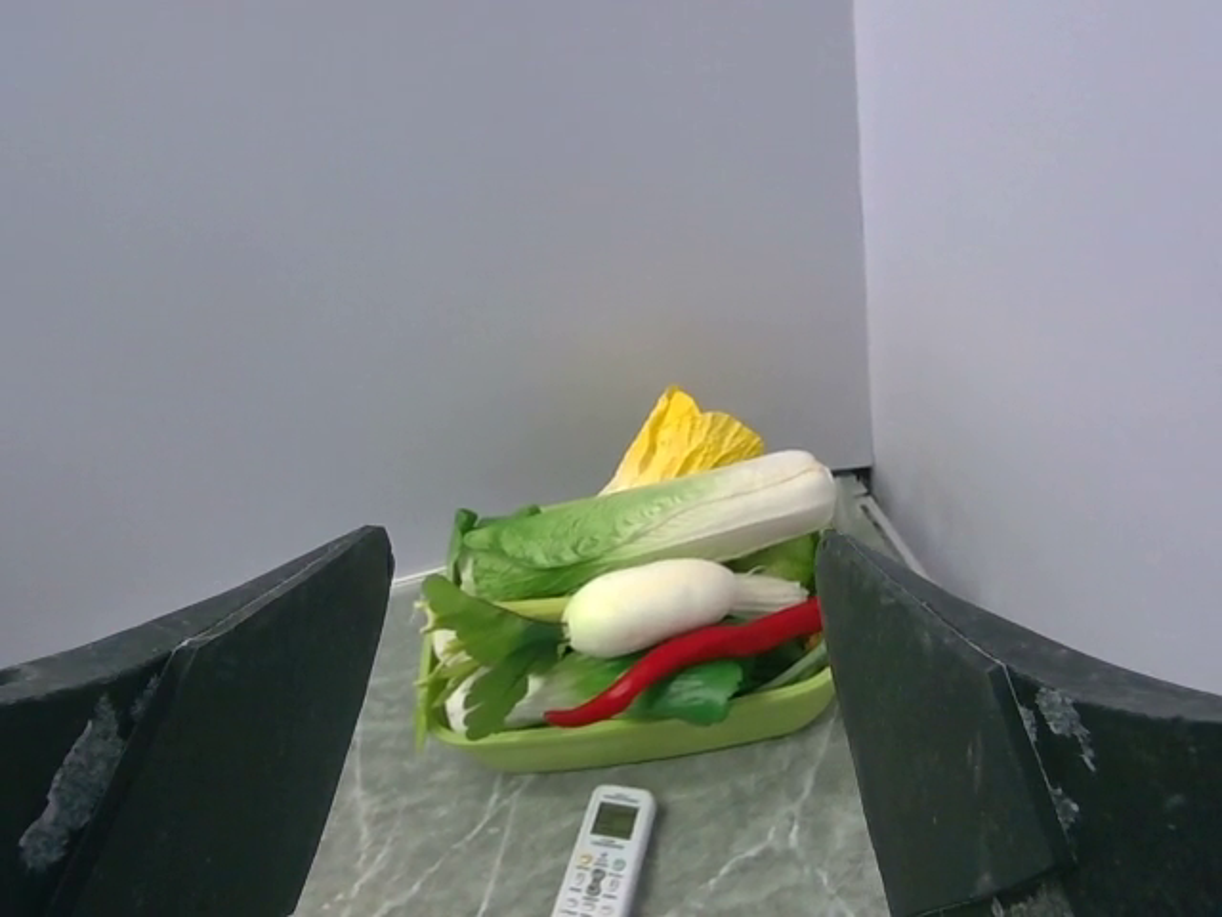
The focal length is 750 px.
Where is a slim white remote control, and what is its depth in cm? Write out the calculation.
Location: (608, 854)
Endpoints: (575, 847), (642, 865)
Apparent span = sqrt((642 - 575)^2 + (865 - 847)^2) = 69 px
Actual span: about 4.9 cm
Distance from the camera = focal length * actual span / apparent span = 750 * 4.9 / 69 = 53.3 cm
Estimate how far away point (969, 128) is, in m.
0.49
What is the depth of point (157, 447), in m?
0.74
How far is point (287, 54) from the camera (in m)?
0.58
